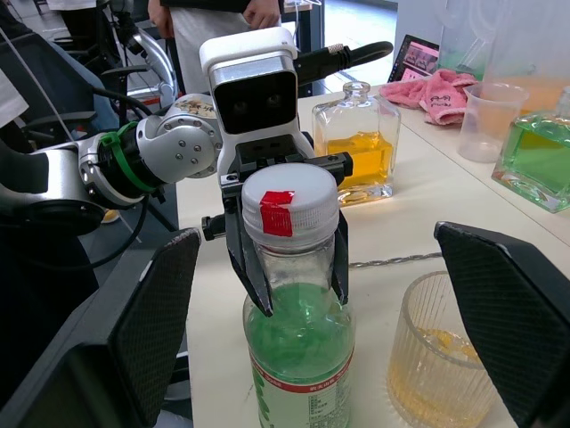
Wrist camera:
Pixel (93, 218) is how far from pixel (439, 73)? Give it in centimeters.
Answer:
61.4 centimeters
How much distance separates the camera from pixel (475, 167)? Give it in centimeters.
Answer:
49.2 centimeters
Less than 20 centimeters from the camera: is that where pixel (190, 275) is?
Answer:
yep
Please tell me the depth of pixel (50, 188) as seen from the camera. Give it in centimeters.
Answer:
28.4 centimeters
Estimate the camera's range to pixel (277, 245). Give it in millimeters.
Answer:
126 millimeters
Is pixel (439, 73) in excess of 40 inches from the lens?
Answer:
nope
